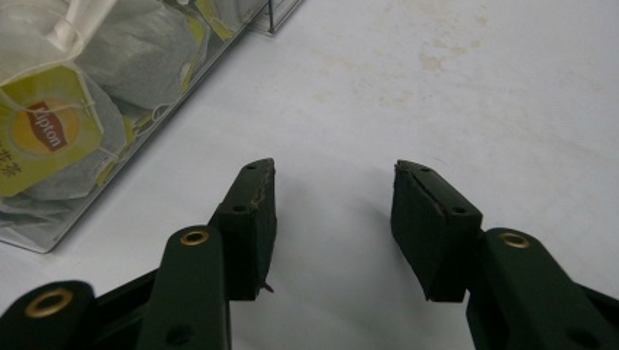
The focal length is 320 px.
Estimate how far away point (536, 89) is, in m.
0.15
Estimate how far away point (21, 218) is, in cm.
8.8
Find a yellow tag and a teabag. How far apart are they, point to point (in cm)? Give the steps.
Yellow tag: pixel (50, 129), depth ≈ 8.3 cm
Teabag: pixel (136, 57), depth ≈ 10.2 cm
Offset across the image ≈ 2.9 cm
Depth offset = 10.2 - 8.3 = 1.9 cm
Straight-line distance = sqrt(offset across the image^2 + depth offset^2) = sqrt(2.9^2 + 1.9^2) = 3.5 cm
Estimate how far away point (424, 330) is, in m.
0.10
